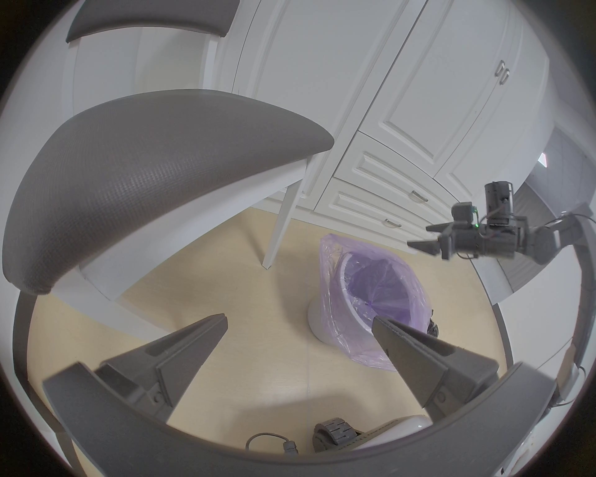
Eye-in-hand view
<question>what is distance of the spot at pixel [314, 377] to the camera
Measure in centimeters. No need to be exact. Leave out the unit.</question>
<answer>36</answer>
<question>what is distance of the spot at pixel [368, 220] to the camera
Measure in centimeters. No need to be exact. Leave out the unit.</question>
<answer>72</answer>
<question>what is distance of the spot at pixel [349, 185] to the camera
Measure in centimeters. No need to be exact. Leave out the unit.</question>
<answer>59</answer>
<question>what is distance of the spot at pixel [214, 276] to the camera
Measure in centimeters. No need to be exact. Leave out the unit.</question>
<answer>46</answer>
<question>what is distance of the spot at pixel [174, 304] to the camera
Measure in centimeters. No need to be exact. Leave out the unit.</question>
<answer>36</answer>
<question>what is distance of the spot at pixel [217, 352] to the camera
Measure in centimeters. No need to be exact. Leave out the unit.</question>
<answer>33</answer>
